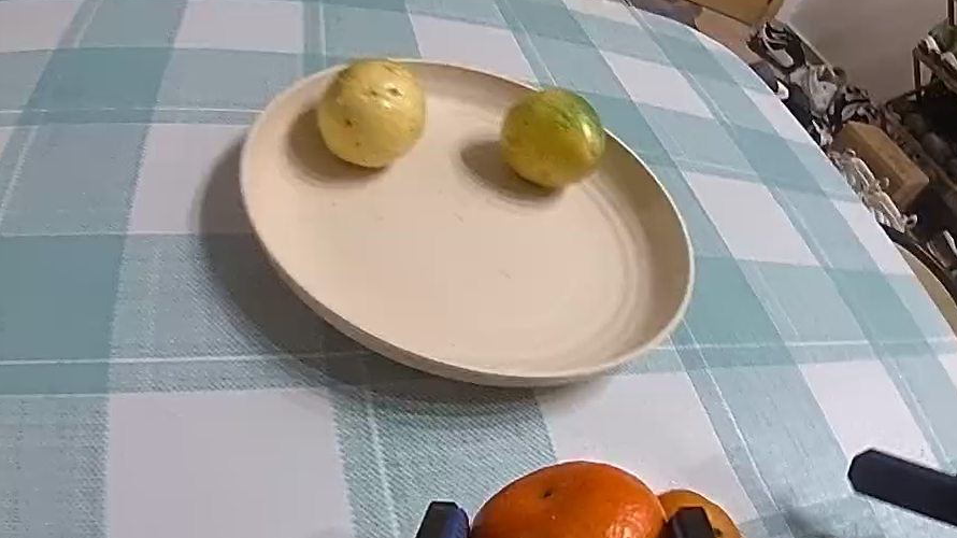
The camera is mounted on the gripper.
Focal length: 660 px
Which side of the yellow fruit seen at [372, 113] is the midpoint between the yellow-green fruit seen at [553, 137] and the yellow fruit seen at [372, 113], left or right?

right

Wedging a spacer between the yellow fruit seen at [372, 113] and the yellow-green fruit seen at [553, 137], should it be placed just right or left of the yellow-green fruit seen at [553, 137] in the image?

left

